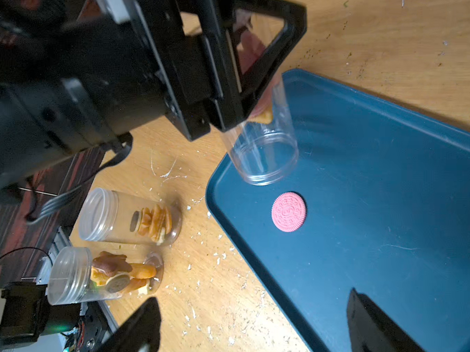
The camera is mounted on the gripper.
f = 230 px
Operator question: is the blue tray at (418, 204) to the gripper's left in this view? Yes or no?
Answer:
no
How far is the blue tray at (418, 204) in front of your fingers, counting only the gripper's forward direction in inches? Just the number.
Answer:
4.3
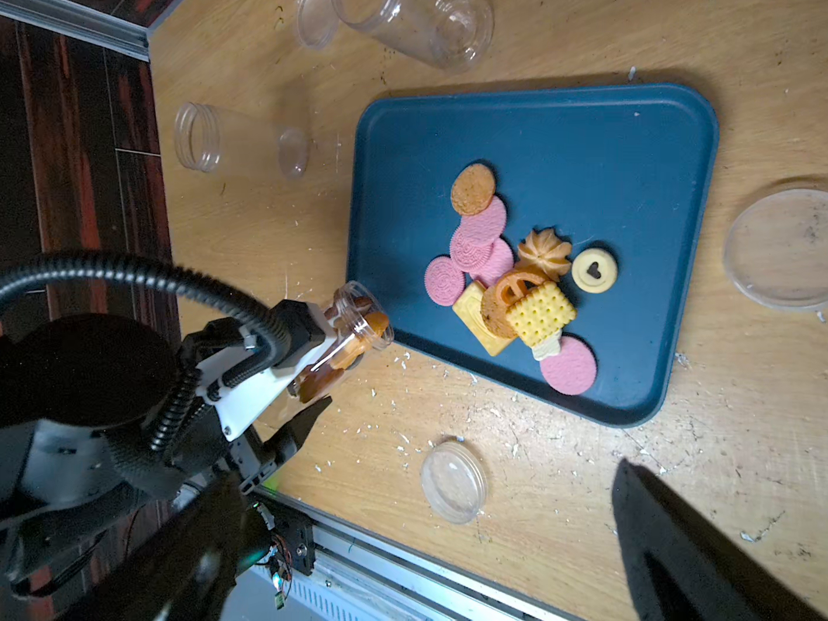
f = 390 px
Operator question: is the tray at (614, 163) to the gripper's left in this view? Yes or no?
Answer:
no
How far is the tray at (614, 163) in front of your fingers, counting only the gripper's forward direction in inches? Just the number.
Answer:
8.5
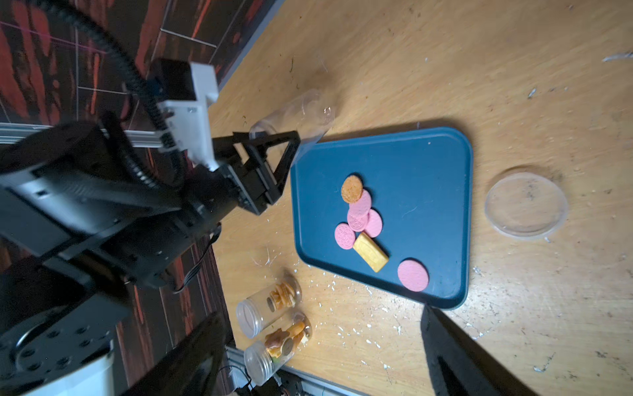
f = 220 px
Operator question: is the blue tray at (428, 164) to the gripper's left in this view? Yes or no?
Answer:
no
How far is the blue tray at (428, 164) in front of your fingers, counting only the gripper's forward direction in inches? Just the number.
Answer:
8.3
